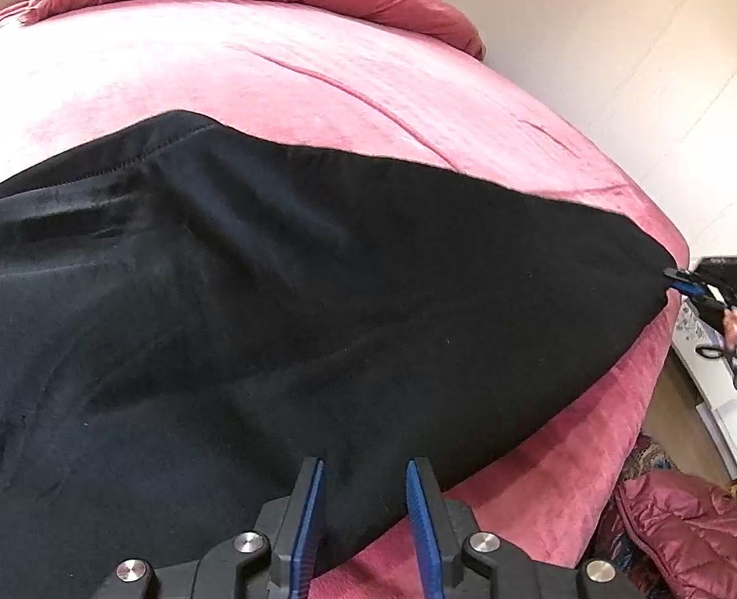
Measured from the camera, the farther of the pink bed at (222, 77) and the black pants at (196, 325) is the pink bed.
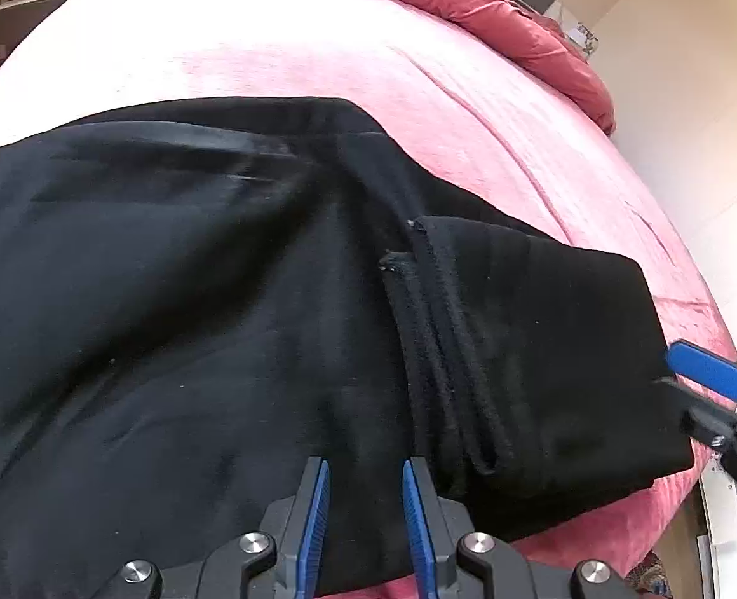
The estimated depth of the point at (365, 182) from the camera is 0.211 metres.
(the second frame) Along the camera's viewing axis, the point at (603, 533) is 0.204 metres out.
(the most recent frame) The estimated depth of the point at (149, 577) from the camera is 0.054 metres.
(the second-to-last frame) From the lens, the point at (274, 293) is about 0.179 metres away.
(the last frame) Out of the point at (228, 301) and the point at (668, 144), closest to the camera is the point at (228, 301).
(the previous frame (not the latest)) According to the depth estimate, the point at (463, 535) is 0.073 metres from the camera.
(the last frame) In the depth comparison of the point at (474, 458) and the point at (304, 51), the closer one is the point at (474, 458).
